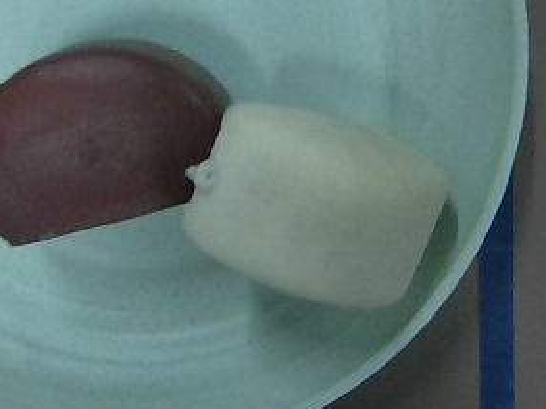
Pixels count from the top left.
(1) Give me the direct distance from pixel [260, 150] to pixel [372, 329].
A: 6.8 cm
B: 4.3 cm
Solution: A: 6.8 cm
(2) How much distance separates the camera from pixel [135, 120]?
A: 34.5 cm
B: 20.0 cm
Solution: B: 20.0 cm
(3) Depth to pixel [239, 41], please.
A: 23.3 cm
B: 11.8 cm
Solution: A: 23.3 cm
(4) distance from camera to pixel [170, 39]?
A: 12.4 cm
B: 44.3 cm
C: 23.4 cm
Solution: C: 23.4 cm
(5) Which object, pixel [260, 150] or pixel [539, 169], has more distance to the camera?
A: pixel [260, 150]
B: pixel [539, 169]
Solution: B: pixel [539, 169]
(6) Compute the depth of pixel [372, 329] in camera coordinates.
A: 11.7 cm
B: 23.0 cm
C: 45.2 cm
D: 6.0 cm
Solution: B: 23.0 cm
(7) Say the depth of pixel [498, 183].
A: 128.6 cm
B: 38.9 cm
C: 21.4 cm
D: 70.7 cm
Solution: C: 21.4 cm
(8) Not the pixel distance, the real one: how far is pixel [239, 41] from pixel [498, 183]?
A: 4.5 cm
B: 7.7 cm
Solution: B: 7.7 cm
